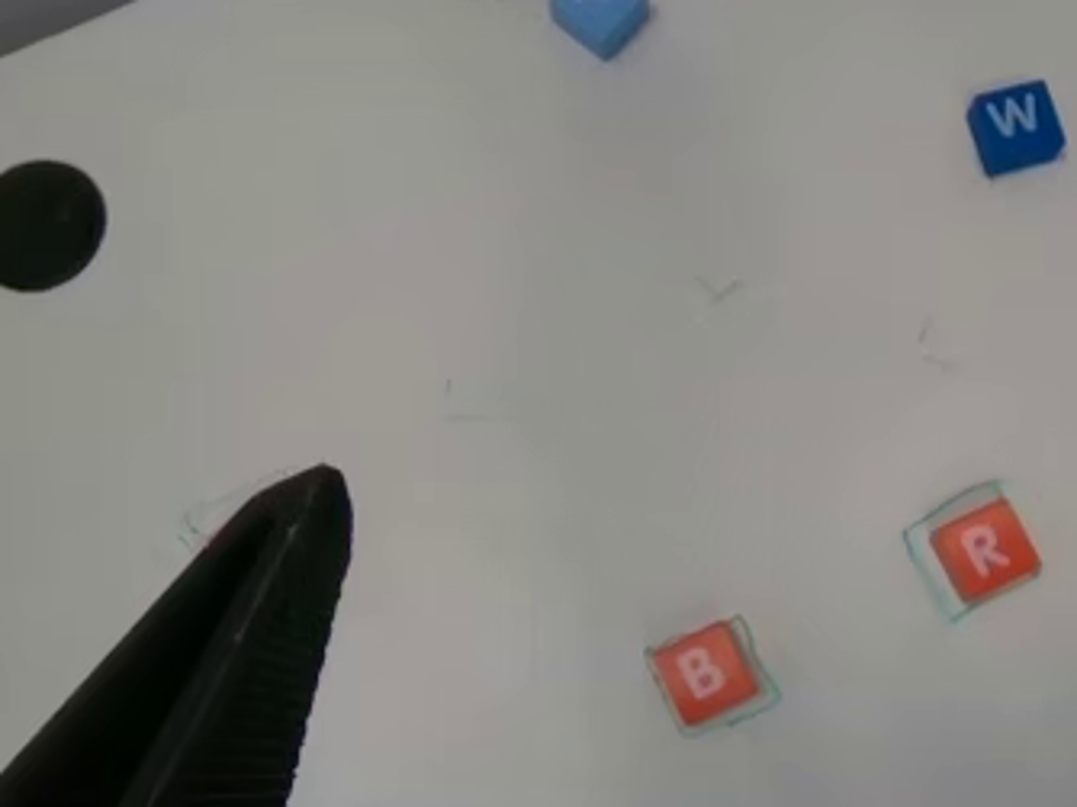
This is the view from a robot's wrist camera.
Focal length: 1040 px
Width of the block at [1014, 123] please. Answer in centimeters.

3.3 centimeters

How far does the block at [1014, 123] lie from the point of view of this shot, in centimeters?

41.2 centimeters

